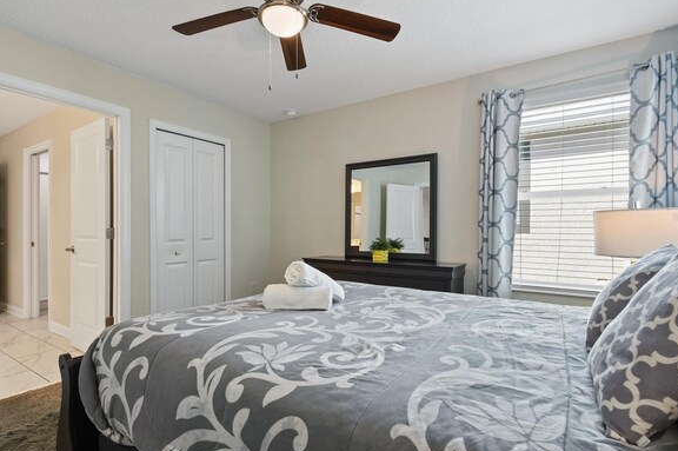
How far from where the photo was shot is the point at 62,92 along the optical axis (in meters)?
2.72

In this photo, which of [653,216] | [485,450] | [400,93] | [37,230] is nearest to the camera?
[485,450]

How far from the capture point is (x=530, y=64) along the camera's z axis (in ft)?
9.73

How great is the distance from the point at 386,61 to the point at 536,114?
1317 mm

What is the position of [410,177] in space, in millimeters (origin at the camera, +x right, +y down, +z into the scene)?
(705, -480, 3583)

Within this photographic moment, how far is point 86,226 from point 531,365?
149 inches

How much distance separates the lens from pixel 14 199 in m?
4.80

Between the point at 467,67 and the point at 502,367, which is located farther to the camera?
the point at 467,67

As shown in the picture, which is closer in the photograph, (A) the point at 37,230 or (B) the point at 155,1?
(B) the point at 155,1

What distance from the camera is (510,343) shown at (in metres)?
1.26

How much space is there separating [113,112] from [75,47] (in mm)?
530

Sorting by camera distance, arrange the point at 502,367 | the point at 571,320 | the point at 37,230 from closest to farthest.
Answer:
the point at 502,367, the point at 571,320, the point at 37,230

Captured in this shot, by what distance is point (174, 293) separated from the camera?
11.9 feet

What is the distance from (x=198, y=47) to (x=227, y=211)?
1.85 meters

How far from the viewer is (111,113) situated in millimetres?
3067

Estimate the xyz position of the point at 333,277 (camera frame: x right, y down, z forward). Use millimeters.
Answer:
(-52, 513, 3633)

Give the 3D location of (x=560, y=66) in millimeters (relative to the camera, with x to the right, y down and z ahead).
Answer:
(1754, -1258, 2844)

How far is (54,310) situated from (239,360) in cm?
410

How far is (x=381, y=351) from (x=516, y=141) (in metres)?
2.46

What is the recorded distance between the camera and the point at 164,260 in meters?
3.51

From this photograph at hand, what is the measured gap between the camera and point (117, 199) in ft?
10.3

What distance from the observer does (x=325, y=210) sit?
4.21m
